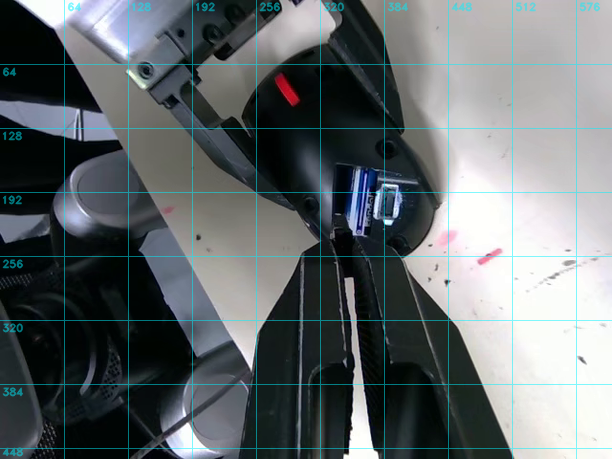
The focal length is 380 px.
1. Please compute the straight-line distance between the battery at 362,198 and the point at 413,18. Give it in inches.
3.5 inches
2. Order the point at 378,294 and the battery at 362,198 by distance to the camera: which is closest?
the point at 378,294
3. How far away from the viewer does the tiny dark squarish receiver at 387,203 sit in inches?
6.3 inches
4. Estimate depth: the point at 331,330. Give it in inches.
2.5 inches
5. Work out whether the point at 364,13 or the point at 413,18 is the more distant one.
the point at 413,18
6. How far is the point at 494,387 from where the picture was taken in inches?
6.6 inches
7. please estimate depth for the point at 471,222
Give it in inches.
6.6 inches
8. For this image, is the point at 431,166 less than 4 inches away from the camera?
no
